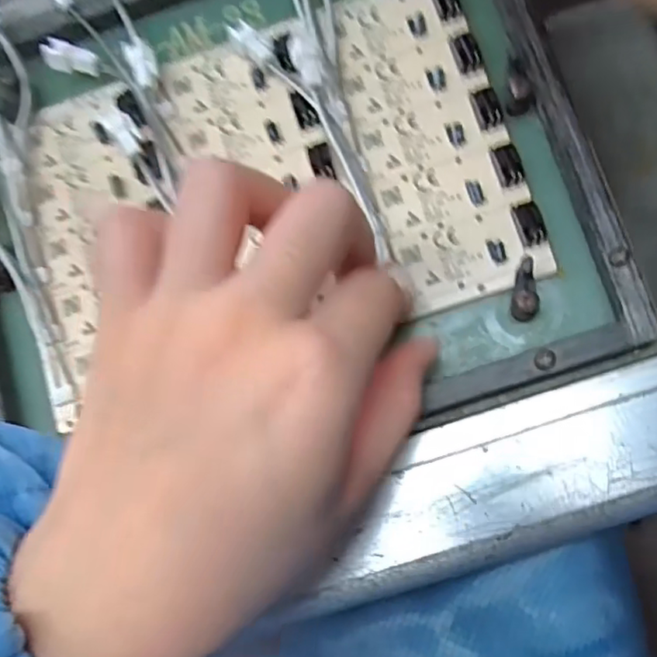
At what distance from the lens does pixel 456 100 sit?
0.23 metres

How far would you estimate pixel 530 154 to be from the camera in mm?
227

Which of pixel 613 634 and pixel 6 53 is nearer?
pixel 6 53

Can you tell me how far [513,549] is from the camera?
18.9cm

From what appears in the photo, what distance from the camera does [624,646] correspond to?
1.258 ft

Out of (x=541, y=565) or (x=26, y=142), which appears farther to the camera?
(x=541, y=565)

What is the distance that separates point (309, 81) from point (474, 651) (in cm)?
33.2

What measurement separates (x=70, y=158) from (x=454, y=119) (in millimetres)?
155

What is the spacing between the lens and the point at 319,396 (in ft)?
0.47

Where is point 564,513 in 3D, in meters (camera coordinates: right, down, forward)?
(0.077, 0.061, 0.187)

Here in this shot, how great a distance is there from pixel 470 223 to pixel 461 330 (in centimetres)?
4.1

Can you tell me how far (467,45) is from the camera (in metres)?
0.23

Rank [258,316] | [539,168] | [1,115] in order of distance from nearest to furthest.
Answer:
[258,316] → [539,168] → [1,115]

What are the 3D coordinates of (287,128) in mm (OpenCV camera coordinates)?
(-15, -77, 246)

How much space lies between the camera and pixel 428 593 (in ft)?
1.26

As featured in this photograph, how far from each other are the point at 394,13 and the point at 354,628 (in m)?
0.35

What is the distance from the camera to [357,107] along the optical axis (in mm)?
242

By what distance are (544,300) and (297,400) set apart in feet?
0.38

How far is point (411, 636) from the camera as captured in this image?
1.229 ft

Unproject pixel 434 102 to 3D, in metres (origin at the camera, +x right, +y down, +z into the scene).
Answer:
(0.042, -0.086, 0.237)

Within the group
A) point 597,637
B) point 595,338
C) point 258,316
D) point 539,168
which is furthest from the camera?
point 597,637

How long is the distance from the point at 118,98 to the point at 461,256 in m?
0.15
